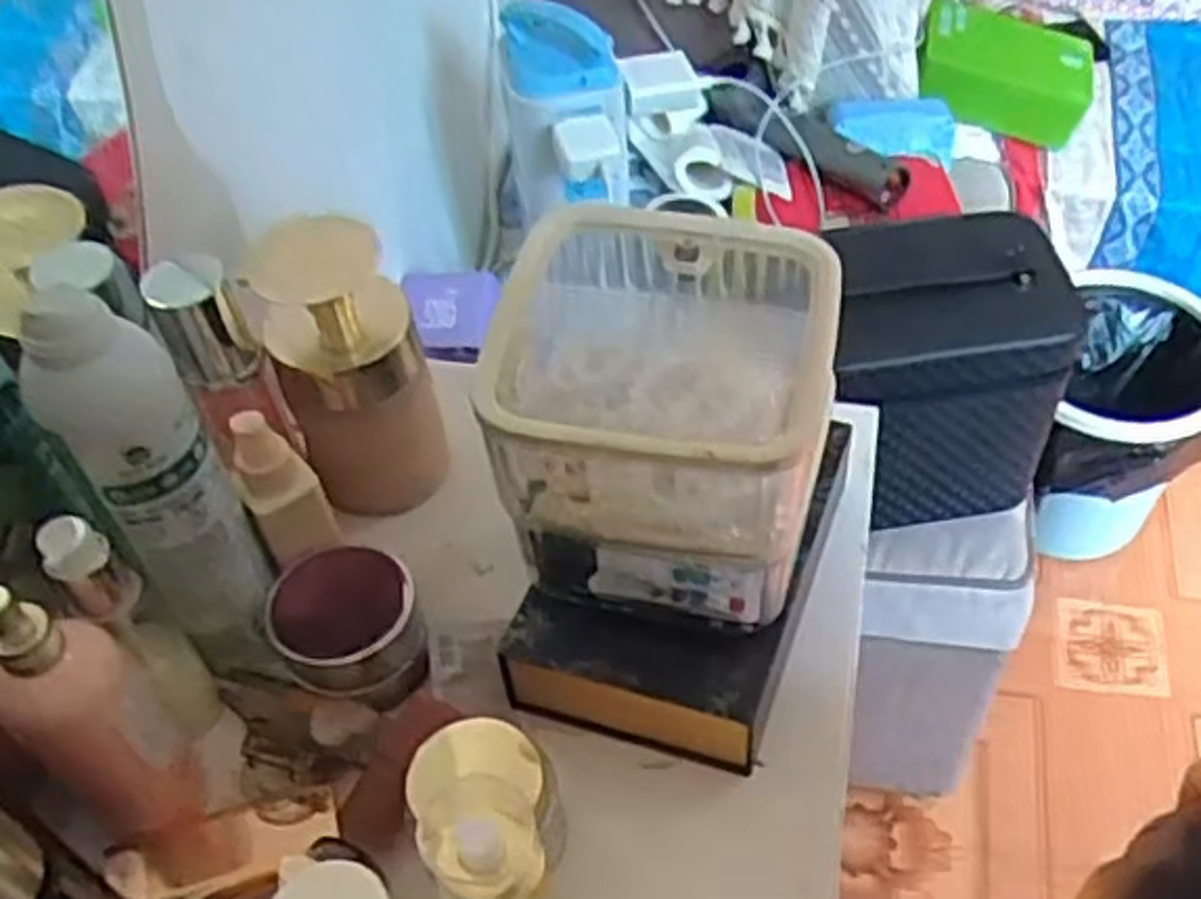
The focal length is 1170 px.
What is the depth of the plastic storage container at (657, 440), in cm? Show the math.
Opposite edges: (659, 211), (659, 608)
Real size ≈ 18.4 cm
Size in pixels = 608 - 211 = 397 px
Depth = focal length * real size / size in pixels = 1170 * 18.4 / 397 = 54.2 cm
